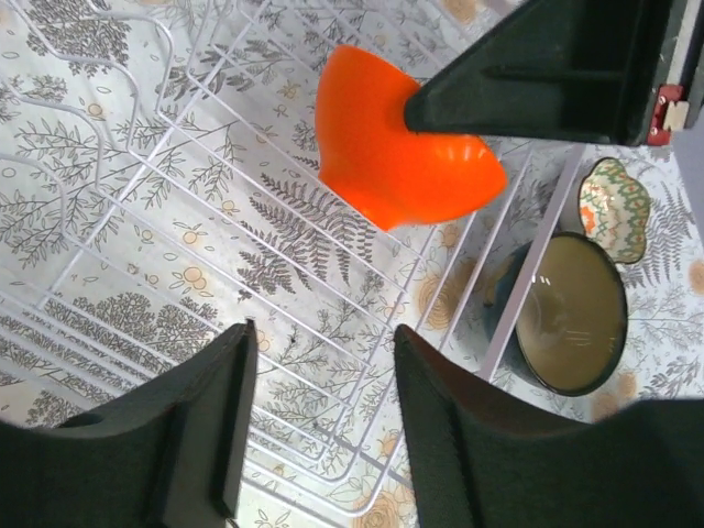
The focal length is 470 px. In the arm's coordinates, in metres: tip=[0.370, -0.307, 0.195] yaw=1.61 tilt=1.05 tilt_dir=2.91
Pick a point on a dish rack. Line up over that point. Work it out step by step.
Dish rack: pixel (101, 217)
Where the gripper would land: (211, 326)
Offset right in the image ≈ -0.070 m
Offset up in the image ≈ 0.065 m
Image right, in the arm's axes = (cos(yaw), sin(yaw)) = (cos(1.61), sin(1.61)) = (-0.039, 0.999)
Image up, in the arm's axes = (-sin(yaw), cos(yaw)) = (-0.999, -0.039)
Move = offset right × image right + offset up × image up = -0.070 × (-0.039, 0.999) + 0.065 × (-0.999, -0.039) = (-0.062, -0.072) m
New position = tip + move = (0.370, -0.307) + (-0.062, -0.072) = (0.308, -0.379) m
Distance to move = √((-0.062)² + (-0.072)²) = 0.095 m
Lined up already (within 0.02 m)? 0.095 ≥ 0.02, so no
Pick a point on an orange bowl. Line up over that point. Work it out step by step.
Orange bowl: pixel (415, 178)
Where the gripper would land: (211, 326)
Offset right in the image ≈ 0.058 m
Offset up in the image ≈ 0.065 m
Image right, in the arm's axes = (cos(yaw), sin(yaw)) = (cos(1.61), sin(1.61)) = (-0.039, 0.999)
Image up, in the arm's axes = (-sin(yaw), cos(yaw)) = (-0.999, -0.039)
Move = offset right × image right + offset up × image up = 0.058 × (-0.039, 0.999) + 0.065 × (-0.999, -0.039) = (-0.067, 0.055) m
New position = tip + move = (0.370, -0.307) + (-0.067, 0.055) = (0.303, -0.252) m
Distance to move = √((-0.067)² + 0.055²) = 0.087 m
Lined up already (within 0.02 m)? 0.087 ≥ 0.02, so no
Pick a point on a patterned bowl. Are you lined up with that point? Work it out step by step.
Patterned bowl: pixel (606, 211)
Where the gripper would land: (211, 326)
Offset right in the image ≈ 0.376 m
Offset up in the image ≈ 0.112 m
Image right, in the arm's axes = (cos(yaw), sin(yaw)) = (cos(1.61), sin(1.61)) = (-0.039, 0.999)
Image up, in the arm's axes = (-sin(yaw), cos(yaw)) = (-0.999, -0.039)
Move = offset right × image right + offset up × image up = 0.376 × (-0.039, 0.999) + 0.112 × (-0.999, -0.039) = (-0.127, 0.371) m
New position = tip + move = (0.370, -0.307) + (-0.127, 0.371) = (0.243, 0.064) m
Distance to move = √((-0.127)² + 0.371²) = 0.392 m
Lined up (within 0.02 m)? 0.392 ≥ 0.02, so no
